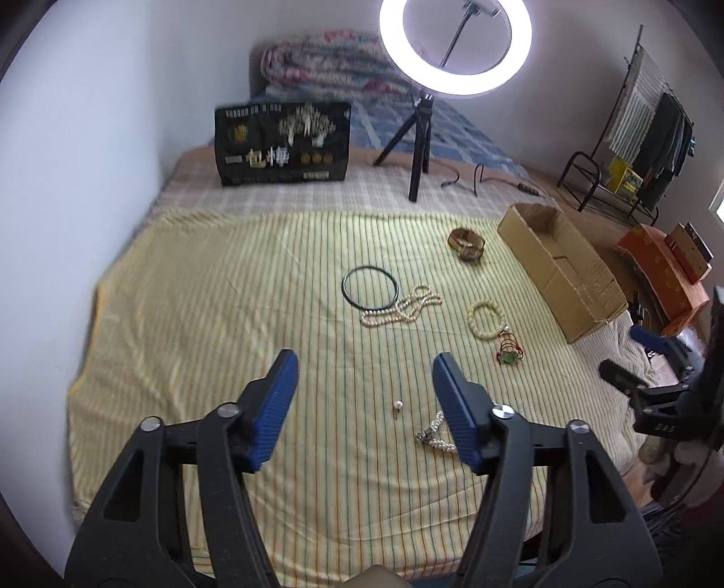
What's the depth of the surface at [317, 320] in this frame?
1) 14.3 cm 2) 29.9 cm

2)

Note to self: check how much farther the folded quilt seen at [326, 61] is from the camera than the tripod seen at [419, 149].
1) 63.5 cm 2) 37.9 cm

2)

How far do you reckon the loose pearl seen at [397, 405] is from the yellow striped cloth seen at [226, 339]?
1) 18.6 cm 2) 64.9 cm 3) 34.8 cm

1)

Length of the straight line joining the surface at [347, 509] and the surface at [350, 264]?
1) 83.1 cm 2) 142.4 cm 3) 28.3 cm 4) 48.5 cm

3)

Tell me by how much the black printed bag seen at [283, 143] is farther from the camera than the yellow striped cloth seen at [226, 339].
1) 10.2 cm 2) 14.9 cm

2)

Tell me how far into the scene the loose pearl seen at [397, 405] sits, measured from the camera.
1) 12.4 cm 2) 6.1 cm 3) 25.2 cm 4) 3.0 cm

3)

